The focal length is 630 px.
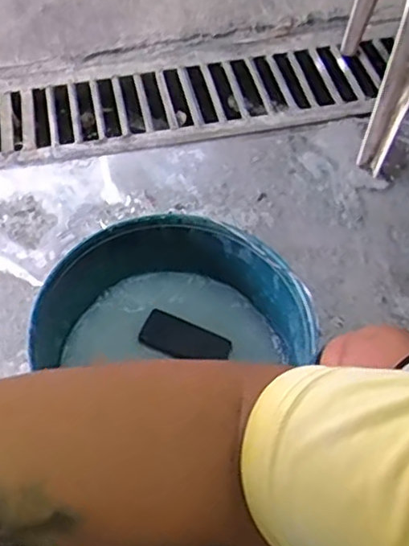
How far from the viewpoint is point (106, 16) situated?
1506 mm

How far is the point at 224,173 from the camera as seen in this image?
4.064ft

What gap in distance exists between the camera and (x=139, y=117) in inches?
53.93

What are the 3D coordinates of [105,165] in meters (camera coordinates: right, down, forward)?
(-0.196, -0.213, 1.233)

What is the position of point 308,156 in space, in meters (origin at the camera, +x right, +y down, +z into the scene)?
(0.206, -0.233, 1.265)

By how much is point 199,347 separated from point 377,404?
51.7 centimetres

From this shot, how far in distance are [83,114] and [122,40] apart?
26.4 cm

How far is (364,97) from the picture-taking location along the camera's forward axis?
1.388m

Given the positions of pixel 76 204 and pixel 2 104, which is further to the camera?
pixel 2 104

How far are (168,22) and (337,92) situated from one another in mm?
473

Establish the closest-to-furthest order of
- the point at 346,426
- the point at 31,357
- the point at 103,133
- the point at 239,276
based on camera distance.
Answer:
the point at 346,426, the point at 31,357, the point at 239,276, the point at 103,133

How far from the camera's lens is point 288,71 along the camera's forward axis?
4.726 ft

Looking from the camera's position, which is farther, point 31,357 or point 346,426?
point 31,357

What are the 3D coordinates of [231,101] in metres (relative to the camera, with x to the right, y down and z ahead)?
(0.061, -0.386, 1.405)

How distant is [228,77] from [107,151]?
37.0cm

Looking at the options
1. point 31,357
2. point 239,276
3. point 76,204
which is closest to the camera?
point 31,357

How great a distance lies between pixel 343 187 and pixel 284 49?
18.96 inches

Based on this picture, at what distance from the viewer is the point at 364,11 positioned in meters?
1.446

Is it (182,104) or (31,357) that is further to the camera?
(182,104)

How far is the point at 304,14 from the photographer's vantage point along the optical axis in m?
1.577

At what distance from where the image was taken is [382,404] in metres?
0.291

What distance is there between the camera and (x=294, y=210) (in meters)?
1.191

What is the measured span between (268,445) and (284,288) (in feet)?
1.523
